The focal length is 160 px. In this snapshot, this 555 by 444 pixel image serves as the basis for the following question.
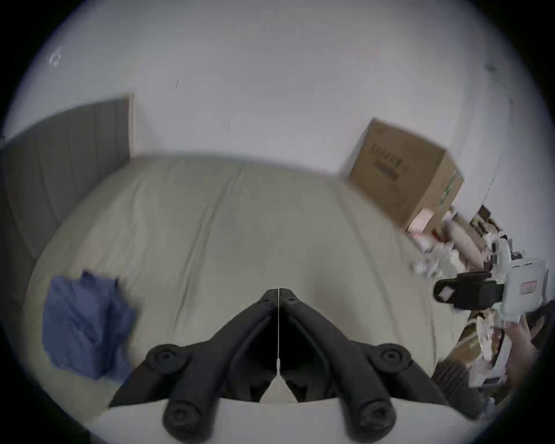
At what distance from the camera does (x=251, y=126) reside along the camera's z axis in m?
0.813

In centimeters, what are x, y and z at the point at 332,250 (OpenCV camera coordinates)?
(16.8, 8.3, 47.8)

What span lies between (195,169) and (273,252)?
0.556m

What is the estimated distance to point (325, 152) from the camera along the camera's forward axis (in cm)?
100.5

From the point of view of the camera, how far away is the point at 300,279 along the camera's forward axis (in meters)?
0.367

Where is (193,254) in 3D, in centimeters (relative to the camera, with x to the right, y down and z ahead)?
(-19.3, 7.2, 34.3)

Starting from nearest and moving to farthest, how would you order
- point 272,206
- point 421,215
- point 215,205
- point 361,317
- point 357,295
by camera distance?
point 361,317, point 357,295, point 215,205, point 272,206, point 421,215

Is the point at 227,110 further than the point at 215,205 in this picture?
Yes

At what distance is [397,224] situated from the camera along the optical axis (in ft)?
2.510

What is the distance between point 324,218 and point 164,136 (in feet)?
3.135

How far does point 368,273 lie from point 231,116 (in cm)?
95.2

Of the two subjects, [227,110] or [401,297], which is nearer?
[401,297]

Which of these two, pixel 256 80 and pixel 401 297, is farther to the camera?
pixel 256 80

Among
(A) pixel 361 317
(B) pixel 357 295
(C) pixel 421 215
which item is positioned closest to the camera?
(A) pixel 361 317

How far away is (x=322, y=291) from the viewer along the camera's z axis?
1.156 feet

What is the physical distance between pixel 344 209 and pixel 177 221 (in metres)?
0.681

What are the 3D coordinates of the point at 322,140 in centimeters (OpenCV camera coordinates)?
(28.5, -52.9, 94.7)

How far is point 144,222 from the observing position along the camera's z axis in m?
0.365

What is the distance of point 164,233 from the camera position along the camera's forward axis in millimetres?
360

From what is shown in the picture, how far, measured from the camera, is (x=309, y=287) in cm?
35.4

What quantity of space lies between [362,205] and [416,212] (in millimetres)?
318

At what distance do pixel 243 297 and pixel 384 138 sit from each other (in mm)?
1172

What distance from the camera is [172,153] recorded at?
2.572 ft
